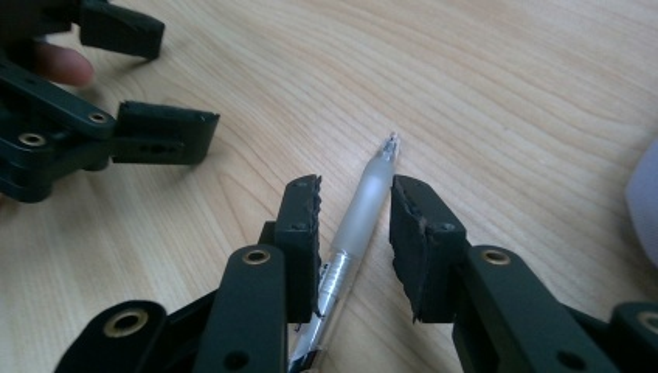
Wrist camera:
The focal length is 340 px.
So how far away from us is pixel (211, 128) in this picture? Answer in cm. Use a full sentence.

Measured from the camera, pixel (211, 128) is 14.4 cm away.

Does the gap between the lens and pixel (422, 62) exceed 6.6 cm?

yes

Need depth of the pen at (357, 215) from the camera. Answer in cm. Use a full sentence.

The pen at (357, 215) appears at a camera distance of 11.8 cm.

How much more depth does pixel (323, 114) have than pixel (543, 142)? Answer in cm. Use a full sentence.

Subtracting the depth of pixel (543, 142) from that of pixel (323, 114) gives 2.8 cm.

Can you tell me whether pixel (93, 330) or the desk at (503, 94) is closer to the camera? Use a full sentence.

Measured from the camera, the closer of pixel (93, 330) and the desk at (503, 94) is pixel (93, 330).

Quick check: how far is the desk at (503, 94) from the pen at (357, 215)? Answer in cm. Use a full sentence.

Between the desk at (503, 94) and the pen at (357, 215), the distance is 8.6 cm.

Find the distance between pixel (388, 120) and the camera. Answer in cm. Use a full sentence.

Pixel (388, 120) appears at a camera distance of 14.9 cm.

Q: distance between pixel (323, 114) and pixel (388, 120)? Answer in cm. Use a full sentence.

The 3D distance between pixel (323, 114) and pixel (388, 120) comes to 3.1 cm.

